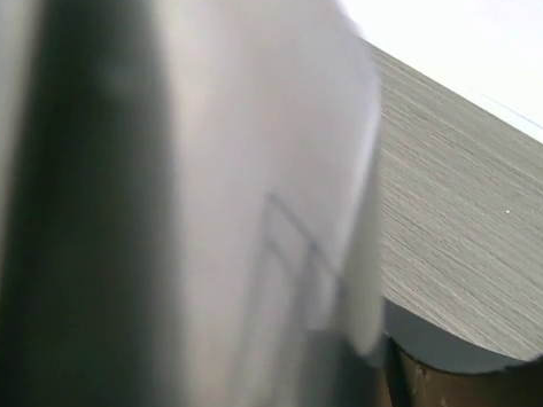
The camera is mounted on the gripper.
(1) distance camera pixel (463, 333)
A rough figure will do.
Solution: 32 cm.
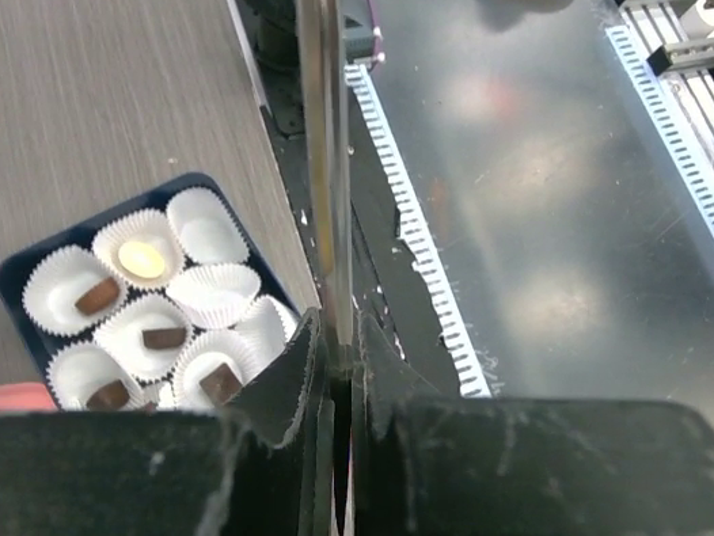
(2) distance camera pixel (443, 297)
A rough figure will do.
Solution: 52 cm.
